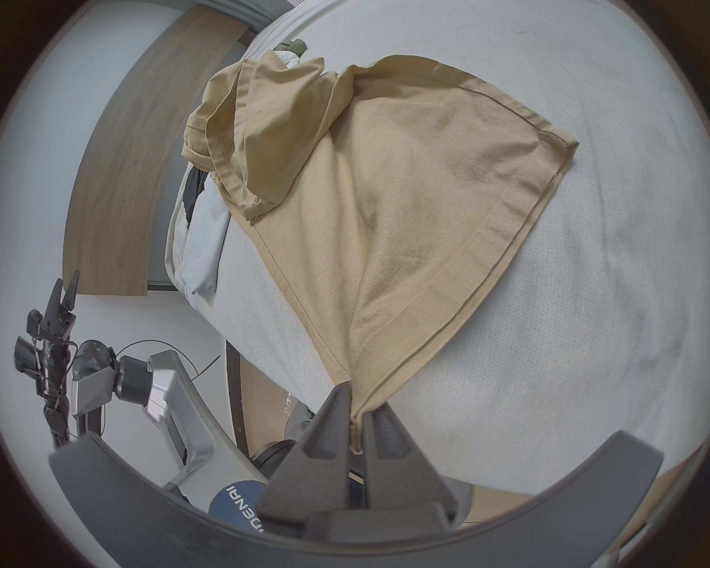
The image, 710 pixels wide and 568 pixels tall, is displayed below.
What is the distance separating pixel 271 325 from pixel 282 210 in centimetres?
13.1

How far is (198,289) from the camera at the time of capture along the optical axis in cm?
29.2

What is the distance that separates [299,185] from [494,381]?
0.741 ft

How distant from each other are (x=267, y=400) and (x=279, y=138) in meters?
1.230

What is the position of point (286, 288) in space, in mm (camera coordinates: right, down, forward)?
(-61, 3, 166)

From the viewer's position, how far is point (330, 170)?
0.471 ft

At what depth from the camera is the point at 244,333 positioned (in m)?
0.255

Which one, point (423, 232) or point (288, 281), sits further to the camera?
point (288, 281)

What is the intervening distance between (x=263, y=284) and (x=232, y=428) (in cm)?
154.4

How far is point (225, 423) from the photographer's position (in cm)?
100.2

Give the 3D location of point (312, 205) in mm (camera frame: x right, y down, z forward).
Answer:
(-33, -62, 142)

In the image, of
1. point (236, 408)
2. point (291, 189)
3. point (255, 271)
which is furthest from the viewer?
point (236, 408)

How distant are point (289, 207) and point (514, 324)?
0.686 feet

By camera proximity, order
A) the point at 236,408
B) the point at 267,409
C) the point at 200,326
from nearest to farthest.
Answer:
the point at 200,326
the point at 267,409
the point at 236,408

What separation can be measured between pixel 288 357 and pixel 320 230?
0.145 m

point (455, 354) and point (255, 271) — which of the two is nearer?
point (455, 354)

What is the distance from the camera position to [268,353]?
0.223 metres

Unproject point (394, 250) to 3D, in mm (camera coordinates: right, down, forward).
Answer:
(22, -19, 105)

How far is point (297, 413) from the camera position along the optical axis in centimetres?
43.7

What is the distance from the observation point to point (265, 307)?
22.1cm

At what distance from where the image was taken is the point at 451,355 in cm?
11.5

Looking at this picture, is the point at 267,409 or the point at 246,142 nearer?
the point at 246,142

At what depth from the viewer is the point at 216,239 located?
11.42 inches
